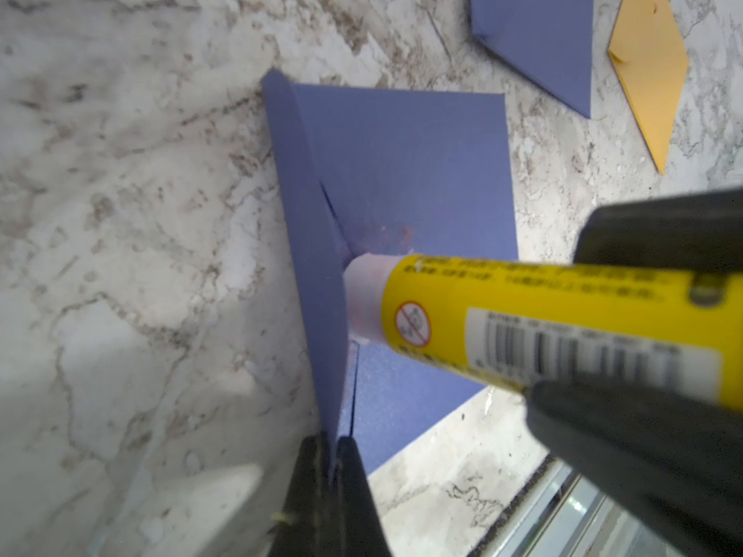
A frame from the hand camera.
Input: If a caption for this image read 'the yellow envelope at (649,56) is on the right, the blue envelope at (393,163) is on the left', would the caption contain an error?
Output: no
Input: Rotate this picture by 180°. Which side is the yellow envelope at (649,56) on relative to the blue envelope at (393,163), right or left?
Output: left
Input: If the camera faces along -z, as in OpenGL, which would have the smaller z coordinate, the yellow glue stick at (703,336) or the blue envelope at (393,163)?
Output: the blue envelope
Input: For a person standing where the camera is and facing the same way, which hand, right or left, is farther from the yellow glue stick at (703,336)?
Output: left
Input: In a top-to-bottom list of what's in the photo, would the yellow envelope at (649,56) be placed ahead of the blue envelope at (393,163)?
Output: yes
